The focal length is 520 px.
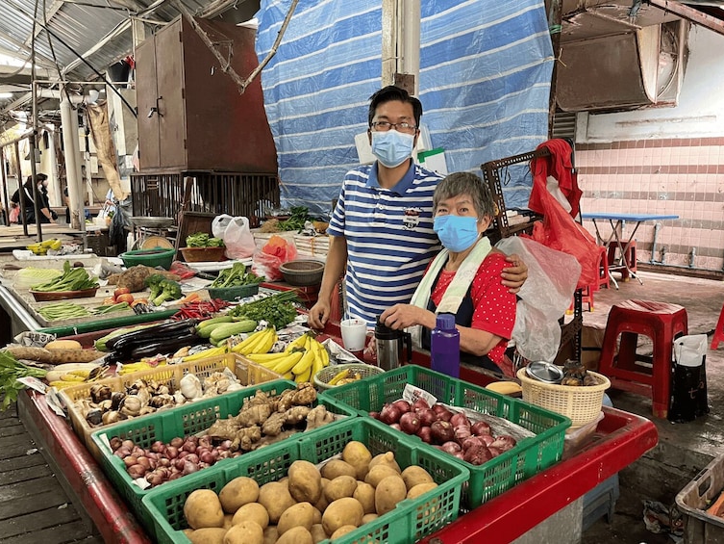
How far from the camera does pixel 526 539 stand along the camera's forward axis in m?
1.42

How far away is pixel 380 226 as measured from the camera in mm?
2904

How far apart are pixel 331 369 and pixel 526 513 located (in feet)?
3.02

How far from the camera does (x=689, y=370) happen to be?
385 centimetres

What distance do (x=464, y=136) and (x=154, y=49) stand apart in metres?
5.07

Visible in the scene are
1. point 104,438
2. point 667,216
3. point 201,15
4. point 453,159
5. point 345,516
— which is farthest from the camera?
point 667,216

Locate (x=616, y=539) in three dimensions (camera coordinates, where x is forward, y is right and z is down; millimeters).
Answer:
(3193, 1560, 1636)

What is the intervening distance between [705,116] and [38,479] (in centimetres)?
1060

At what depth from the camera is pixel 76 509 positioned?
2281 mm

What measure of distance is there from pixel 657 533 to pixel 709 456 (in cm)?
63

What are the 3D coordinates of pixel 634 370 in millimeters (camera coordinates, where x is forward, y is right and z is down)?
(4656, 2429, 875)

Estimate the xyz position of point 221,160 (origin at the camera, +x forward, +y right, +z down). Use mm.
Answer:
(6891, -1855, -1473)

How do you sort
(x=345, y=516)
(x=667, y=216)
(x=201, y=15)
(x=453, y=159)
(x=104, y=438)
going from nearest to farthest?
(x=345, y=516)
(x=104, y=438)
(x=453, y=159)
(x=201, y=15)
(x=667, y=216)

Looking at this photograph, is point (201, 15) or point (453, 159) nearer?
point (453, 159)

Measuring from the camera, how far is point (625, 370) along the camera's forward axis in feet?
15.2

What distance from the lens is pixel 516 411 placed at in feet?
5.23

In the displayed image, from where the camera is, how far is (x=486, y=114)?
3.96 m

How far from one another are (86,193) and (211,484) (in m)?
19.7

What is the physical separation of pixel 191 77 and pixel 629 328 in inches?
225

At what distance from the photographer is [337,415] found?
1.58 m

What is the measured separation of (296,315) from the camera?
11.0ft

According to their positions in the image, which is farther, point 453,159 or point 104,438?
point 453,159

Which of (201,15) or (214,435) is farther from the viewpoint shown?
(201,15)
